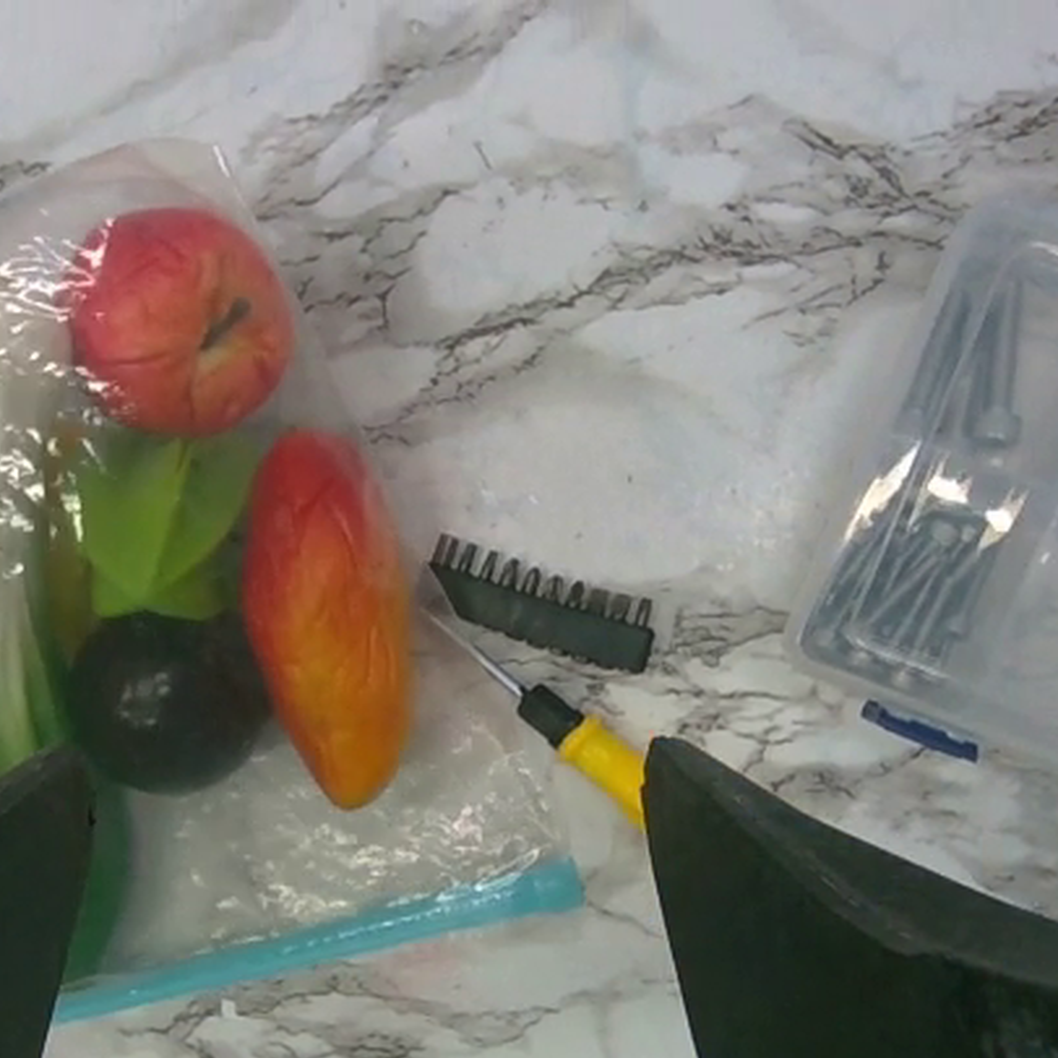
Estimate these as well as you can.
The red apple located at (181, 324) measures 6.3 cm across.
